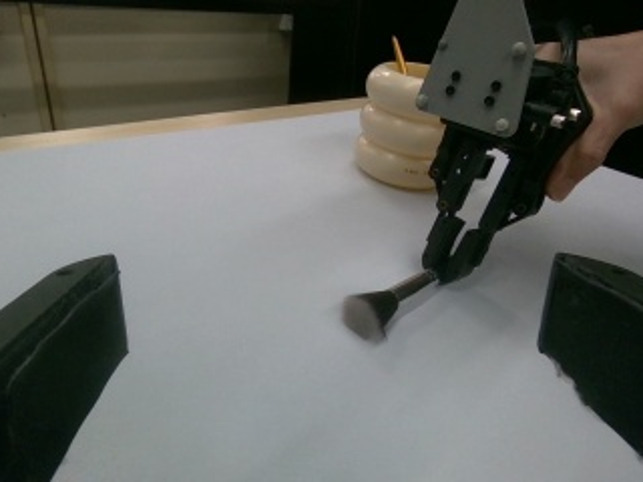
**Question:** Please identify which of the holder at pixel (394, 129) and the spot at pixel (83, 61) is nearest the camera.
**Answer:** the holder at pixel (394, 129)

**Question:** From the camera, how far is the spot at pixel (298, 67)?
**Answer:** around 144.5 centimeters

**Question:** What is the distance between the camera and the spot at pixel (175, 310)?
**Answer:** around 23.2 centimeters

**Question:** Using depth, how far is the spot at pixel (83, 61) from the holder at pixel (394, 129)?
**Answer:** around 132.9 centimeters

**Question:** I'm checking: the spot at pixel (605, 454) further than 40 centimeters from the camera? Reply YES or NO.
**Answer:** NO

